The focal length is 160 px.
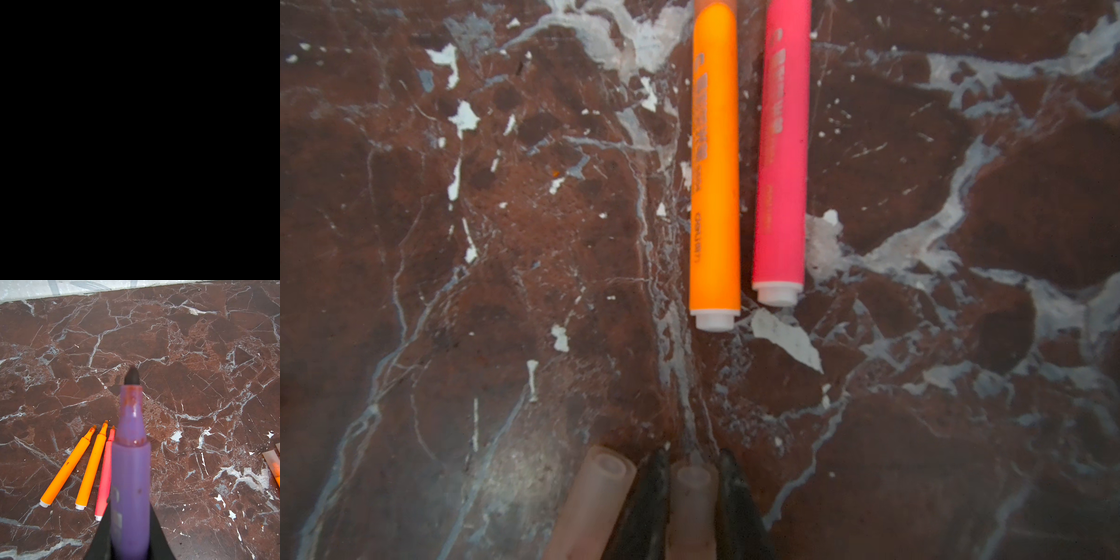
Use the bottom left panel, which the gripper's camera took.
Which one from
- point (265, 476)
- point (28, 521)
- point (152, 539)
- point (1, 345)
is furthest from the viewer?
point (1, 345)

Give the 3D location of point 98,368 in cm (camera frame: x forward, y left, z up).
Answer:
(30.0, 8.2, 9.4)

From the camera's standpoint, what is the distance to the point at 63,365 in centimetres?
29.6

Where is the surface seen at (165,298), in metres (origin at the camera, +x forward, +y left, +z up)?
(0.388, -0.060, 0.277)

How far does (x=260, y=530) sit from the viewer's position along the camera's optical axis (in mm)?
223

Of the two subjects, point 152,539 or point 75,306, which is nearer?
point 152,539

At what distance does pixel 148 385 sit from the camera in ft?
0.962

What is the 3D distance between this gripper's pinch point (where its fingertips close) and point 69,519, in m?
0.162

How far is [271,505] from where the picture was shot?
0.776 ft

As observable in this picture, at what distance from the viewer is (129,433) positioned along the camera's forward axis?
0.055 m

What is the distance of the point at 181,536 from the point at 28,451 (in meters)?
0.248

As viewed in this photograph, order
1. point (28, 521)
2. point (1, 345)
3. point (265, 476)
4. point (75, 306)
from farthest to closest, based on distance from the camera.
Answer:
point (75, 306)
point (1, 345)
point (265, 476)
point (28, 521)

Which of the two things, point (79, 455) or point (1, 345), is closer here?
point (79, 455)

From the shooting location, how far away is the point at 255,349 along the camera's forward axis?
1.132ft

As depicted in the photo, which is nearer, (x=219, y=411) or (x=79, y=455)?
(x=79, y=455)

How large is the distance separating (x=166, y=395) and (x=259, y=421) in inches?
6.43

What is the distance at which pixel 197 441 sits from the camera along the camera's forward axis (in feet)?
0.856

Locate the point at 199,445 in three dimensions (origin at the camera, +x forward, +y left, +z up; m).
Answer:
(0.259, -0.094, -0.039)

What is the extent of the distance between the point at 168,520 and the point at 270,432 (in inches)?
8.59

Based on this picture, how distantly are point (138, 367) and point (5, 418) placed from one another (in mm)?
247

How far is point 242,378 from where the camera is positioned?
0.315 m

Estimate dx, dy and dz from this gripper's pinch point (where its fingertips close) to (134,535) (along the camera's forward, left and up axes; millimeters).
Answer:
(-37, -4, 12)

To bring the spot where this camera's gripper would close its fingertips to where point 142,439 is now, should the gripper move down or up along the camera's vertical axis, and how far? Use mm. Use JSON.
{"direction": "up", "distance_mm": 44}

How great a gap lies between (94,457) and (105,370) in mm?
158

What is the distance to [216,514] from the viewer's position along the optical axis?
225mm

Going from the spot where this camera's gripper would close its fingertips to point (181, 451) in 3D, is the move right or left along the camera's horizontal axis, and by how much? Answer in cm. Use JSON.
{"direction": "right", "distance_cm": 7.1}

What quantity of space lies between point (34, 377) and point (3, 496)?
18.9 cm
